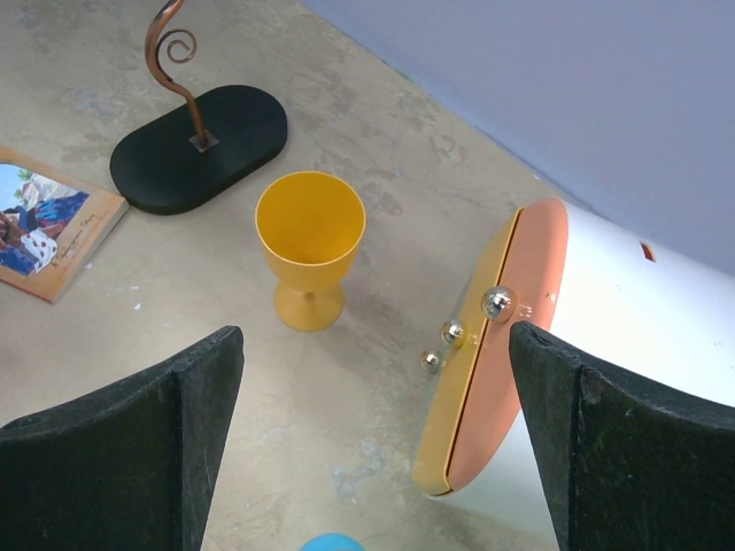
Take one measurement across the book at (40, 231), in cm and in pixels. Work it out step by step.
Actual size: about 13.5 cm
Opposite edges: (16, 287), (65, 174)
Size in pixels = sqrt((65 - 16)^2 + (287 - 174)^2) = 123 px
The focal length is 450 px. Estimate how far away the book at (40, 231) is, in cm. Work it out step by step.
Distance from the camera = focal length * actual size / size in pixels = 450 * 13.5 / 123 = 49.4 cm
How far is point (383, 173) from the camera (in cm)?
57.4
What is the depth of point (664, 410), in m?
0.073
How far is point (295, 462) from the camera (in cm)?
42.1
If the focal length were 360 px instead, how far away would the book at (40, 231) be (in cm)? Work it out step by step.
Distance from the camera = focal length * actual size / size in pixels = 360 * 13.5 / 123 = 39.5 cm
